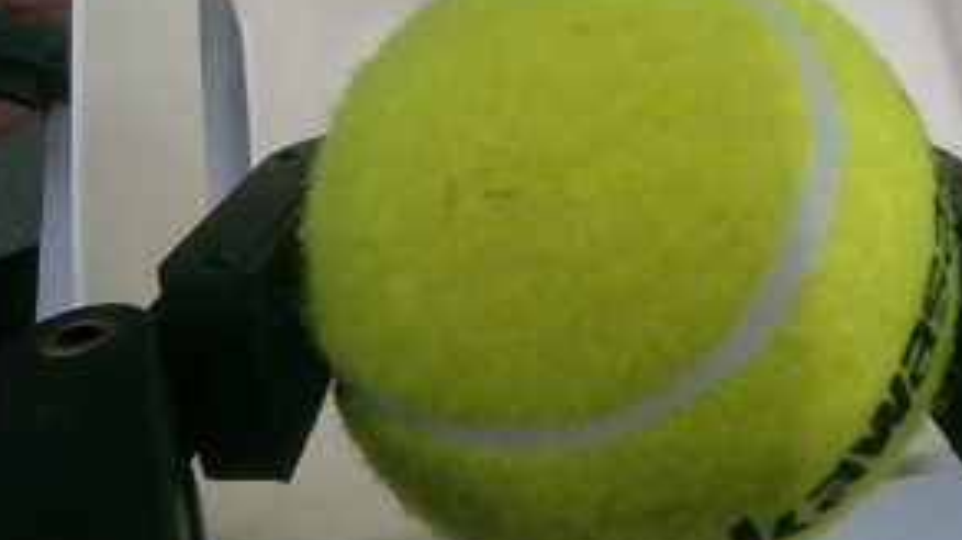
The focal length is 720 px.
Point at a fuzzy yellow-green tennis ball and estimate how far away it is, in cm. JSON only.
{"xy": [617, 251], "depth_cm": 6.2}
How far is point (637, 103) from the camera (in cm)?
6.4
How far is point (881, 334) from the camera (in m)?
0.06
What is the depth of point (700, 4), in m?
0.07
